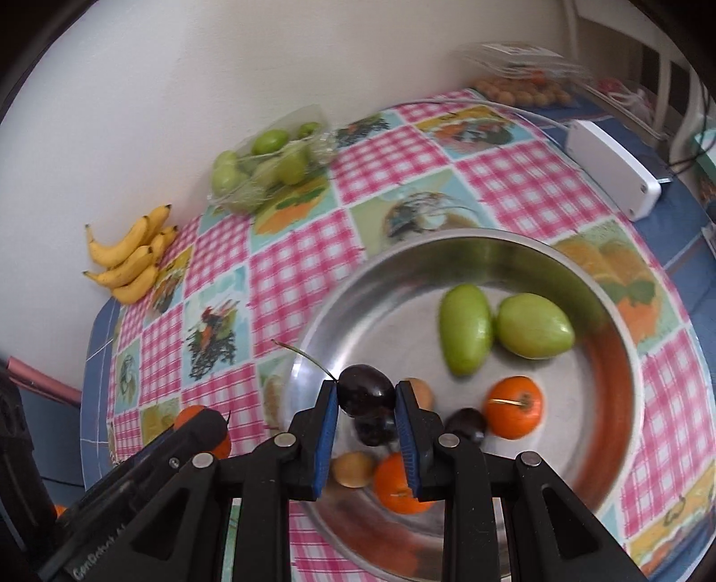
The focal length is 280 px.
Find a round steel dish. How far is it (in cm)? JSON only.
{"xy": [379, 320], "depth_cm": 20.5}
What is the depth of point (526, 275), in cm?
16.8
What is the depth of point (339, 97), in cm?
31.9
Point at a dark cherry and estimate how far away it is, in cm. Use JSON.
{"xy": [364, 391], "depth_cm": 11.4}
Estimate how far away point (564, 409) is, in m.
0.136
